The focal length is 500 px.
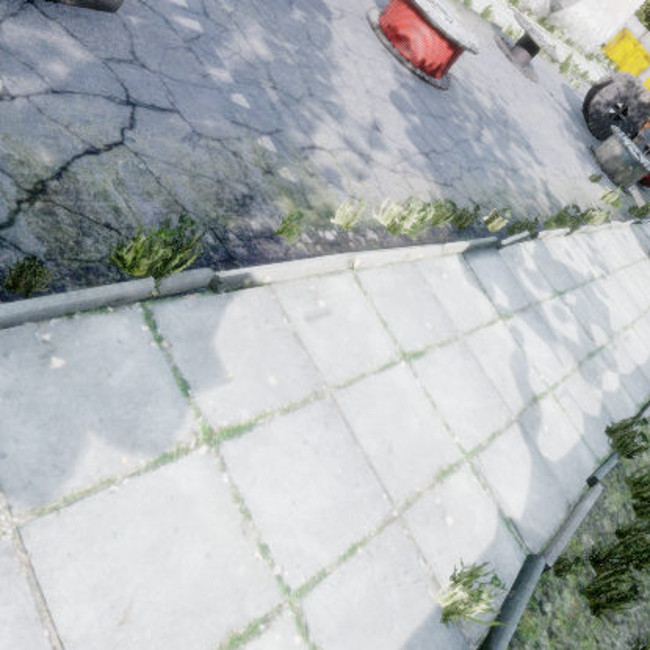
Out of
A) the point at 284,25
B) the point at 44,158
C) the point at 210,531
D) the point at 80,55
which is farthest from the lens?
the point at 284,25

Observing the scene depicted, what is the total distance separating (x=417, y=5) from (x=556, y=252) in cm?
480

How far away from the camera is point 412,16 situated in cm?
851

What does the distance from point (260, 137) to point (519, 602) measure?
467 centimetres

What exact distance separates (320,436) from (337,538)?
672mm

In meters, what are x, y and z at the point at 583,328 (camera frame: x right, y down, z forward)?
(3.89, 0.05, 7.07)

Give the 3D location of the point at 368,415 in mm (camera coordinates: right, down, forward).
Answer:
(362, 702, 3891)

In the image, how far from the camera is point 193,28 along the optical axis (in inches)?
217

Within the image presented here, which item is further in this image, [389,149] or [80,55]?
[389,149]

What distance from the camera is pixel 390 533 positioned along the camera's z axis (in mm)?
3427

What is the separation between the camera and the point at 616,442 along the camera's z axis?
17.6 ft

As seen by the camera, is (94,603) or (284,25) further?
(284,25)

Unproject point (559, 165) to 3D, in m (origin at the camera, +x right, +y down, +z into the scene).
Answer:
(5.76, -3.91, 11.51)

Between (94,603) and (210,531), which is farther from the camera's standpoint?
(210,531)

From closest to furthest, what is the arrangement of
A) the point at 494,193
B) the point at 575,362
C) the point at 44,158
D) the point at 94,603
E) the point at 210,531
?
the point at 94,603, the point at 210,531, the point at 44,158, the point at 575,362, the point at 494,193

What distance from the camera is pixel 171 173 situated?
13.7 ft

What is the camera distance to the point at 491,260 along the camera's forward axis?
253 inches

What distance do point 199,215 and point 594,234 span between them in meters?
9.08

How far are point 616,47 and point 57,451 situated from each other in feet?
172

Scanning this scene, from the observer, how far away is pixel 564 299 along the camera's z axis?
23.7 feet

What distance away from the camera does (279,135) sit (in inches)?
210

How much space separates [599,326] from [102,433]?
714cm

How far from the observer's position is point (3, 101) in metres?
3.67
